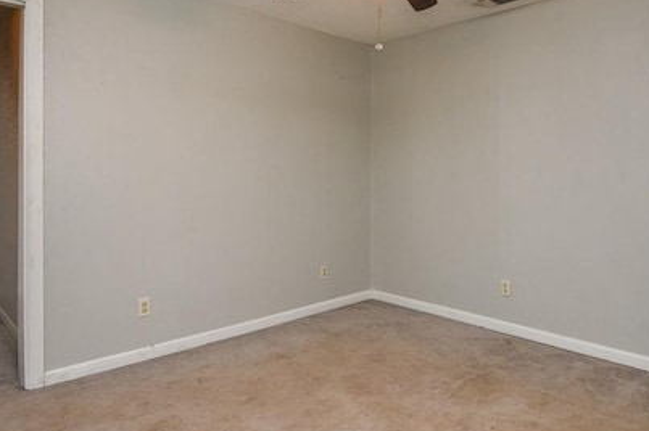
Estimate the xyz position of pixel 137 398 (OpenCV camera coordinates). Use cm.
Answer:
(-101, 99, 275)

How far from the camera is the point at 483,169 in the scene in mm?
3670

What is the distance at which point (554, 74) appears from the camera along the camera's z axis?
3.19 metres

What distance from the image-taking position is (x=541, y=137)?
130 inches

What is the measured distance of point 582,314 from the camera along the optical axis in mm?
3184

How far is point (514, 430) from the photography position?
89.7 inches

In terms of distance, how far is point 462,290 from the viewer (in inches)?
154

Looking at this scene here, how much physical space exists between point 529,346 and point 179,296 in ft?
8.19

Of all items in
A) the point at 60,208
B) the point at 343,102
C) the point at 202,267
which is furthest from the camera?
the point at 343,102

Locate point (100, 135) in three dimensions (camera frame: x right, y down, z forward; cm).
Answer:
(-138, -51, 302)

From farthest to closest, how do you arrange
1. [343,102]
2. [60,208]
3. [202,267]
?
[343,102] → [202,267] → [60,208]

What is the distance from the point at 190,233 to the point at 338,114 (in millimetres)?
1738

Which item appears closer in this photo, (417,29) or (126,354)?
(126,354)

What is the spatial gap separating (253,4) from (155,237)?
1837 millimetres

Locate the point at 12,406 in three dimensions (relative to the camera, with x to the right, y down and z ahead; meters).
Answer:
(-1.62, 0.99, 2.69)

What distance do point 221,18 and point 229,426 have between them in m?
2.72

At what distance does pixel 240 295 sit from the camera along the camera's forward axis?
374 cm

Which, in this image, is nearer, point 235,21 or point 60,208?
point 60,208

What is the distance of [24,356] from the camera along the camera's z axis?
2865 mm

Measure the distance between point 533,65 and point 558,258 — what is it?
1.42 m

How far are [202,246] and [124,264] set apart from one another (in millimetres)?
528

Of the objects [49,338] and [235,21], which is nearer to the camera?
[49,338]

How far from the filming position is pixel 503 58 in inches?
136
